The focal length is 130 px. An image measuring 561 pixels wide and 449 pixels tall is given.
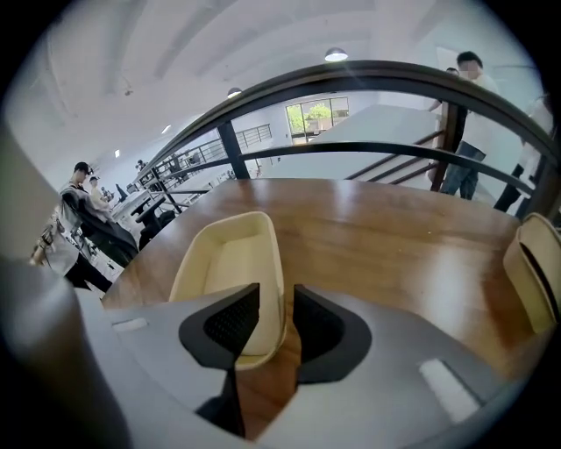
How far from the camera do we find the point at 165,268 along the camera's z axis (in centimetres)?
19.5

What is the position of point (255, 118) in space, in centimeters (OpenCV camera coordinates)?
(-105.3, -442.9, 484.6)

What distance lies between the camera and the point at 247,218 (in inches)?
7.17

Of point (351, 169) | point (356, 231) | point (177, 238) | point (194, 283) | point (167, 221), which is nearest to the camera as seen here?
point (194, 283)

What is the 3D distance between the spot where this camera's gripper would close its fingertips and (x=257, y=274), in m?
0.050

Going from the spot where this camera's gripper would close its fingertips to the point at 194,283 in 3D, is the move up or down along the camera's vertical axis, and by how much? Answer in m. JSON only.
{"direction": "down", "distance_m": 0.028}

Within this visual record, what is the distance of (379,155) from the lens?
130.3 cm

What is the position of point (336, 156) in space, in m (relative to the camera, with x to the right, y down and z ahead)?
(0.739, -0.852, 1.566)

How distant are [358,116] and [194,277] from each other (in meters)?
1.975

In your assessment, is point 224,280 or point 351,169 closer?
point 224,280

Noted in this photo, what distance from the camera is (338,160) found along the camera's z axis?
158.1 centimetres

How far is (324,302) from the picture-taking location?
7.3 centimetres

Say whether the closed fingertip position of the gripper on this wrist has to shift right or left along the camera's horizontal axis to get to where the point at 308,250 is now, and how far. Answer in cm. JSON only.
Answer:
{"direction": "right", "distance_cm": 4.5}

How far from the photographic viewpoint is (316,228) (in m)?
0.196

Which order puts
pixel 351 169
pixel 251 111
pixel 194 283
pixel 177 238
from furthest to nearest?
pixel 351 169
pixel 251 111
pixel 177 238
pixel 194 283

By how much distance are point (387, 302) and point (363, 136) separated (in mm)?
1827

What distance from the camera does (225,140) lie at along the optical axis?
1.651 feet

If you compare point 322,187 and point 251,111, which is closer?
point 322,187

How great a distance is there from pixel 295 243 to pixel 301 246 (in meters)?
0.011

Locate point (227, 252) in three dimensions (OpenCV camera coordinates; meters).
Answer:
(-0.077, 0.045, 0.184)

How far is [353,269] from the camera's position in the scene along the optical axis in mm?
135

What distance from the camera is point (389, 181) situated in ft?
4.564

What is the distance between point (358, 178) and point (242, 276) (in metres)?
1.912

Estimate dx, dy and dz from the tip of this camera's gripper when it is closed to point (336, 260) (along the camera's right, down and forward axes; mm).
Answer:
(74, -6, 42)

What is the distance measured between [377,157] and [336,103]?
4300mm

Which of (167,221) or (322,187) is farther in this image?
(167,221)

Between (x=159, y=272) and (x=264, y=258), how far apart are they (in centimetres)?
21.5
